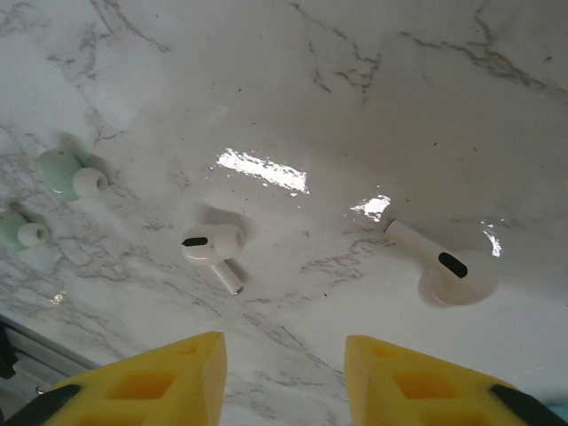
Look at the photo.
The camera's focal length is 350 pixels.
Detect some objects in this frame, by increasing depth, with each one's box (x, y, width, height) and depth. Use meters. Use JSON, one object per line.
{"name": "white wireless earbud", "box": [385, 220, 113, 84], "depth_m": 0.093}
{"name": "white wireless earbud", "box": [182, 225, 62, 71], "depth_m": 0.123}
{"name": "light green earbud", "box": [36, 149, 72, 52], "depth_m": 0.134}
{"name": "light green earbud", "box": [0, 211, 49, 41], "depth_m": 0.172}

